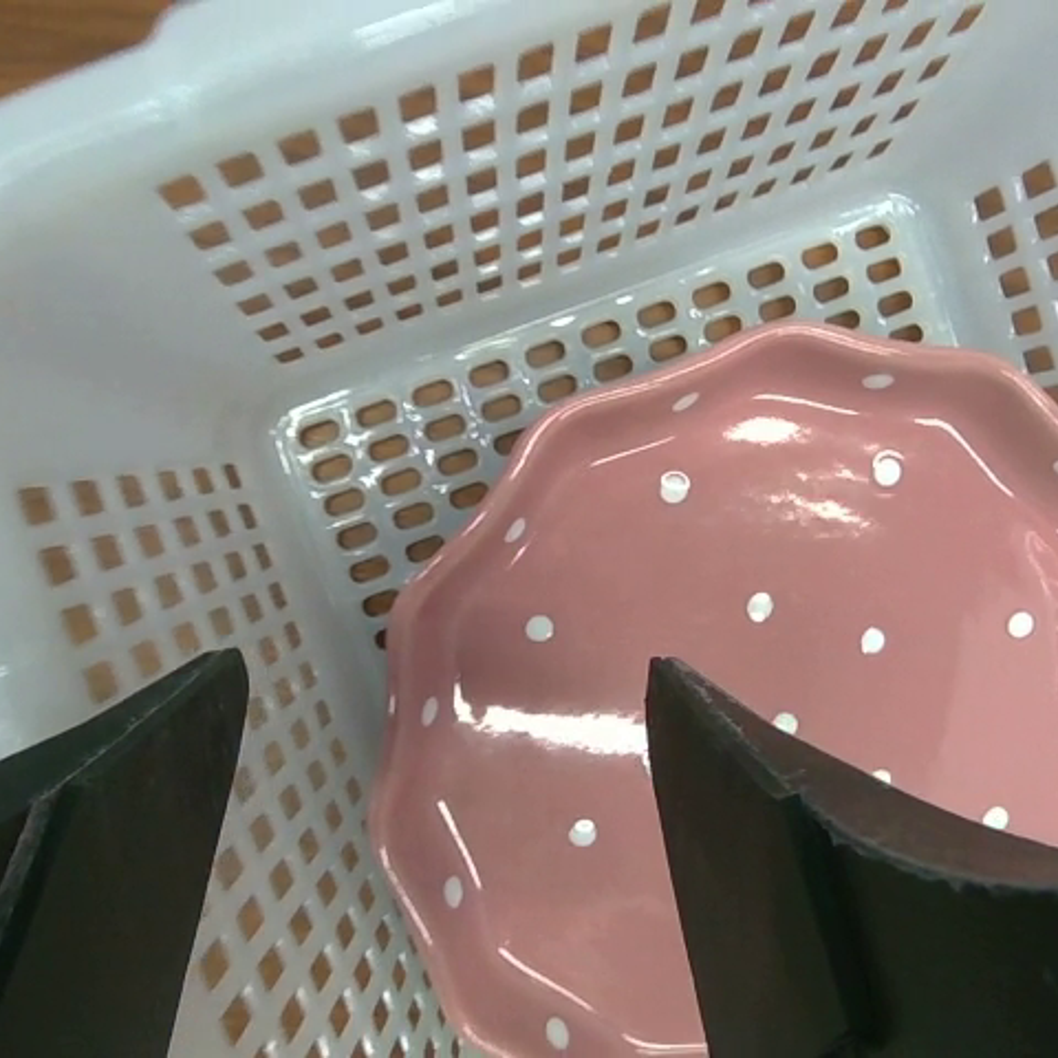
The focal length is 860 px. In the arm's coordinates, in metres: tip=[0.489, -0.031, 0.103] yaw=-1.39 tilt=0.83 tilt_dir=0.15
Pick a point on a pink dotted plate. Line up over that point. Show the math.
Pink dotted plate: at (860, 527)
Where the gripper would land: (443, 642)
Error right in the picture ≈ 0.097 m
Error up in the picture ≈ 0.026 m
Picture right, in the arm's axes = (cos(yaw), sin(yaw)) = (cos(-1.39), sin(-1.39)) = (0.180, -0.984)
Picture up, in the arm's axes = (-sin(yaw), cos(yaw)) = (0.984, 0.180)
Move = error right · picture right + error up · picture up = 0.097 · (0.180, -0.984) + 0.026 · (0.984, 0.180) = (0.043, -0.091) m
Goal = tip + move = (0.489, -0.031) + (0.043, -0.091) = (0.532, -0.122) m
Length of the move = √(0.043² + (-0.091)²) = 0.101 m
Lined up already (within 0.02 m)? 0.101 ≥ 0.02, so no
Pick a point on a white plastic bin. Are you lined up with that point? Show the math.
White plastic bin: at (208, 320)
Where the gripper would land: (443, 642)
Error right in the picture ≈ -0.049 m
Error up in the picture ≈ 0.068 m
Picture right, in the arm's axes = (cos(yaw), sin(yaw)) = (cos(-1.39), sin(-1.39)) = (0.180, -0.984)
Picture up, in the arm's axes = (-sin(yaw), cos(yaw)) = (0.984, 0.180)
Move = error right · picture right + error up · picture up = -0.049 · (0.180, -0.984) + 0.068 · (0.984, 0.180) = (0.058, 0.060) m
Goal = tip + move = (0.489, -0.031) + (0.058, 0.060) = (0.547, 0.029) m
Length of the move = √(0.058² + 0.060²) = 0.083 m
Lined up (within 0.02 m)? 0.083 ≥ 0.02, so no
